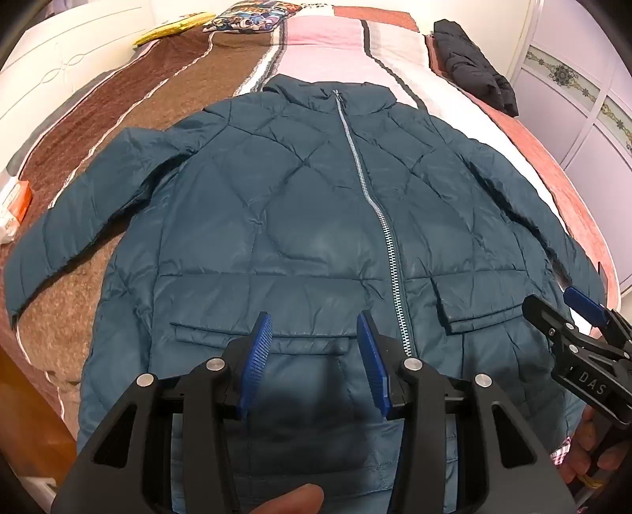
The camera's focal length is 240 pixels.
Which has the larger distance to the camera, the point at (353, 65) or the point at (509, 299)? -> The point at (353, 65)
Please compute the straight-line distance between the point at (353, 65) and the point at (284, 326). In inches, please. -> 32.7 in
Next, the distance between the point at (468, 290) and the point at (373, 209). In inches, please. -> 4.9 in
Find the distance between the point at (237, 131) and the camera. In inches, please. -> 11.4 in
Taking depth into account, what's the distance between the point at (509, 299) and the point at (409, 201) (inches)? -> 6.3 in
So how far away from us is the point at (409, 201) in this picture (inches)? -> 10.2 in
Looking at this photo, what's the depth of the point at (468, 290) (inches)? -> 7.8 in
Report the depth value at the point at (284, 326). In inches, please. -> 6.5 in
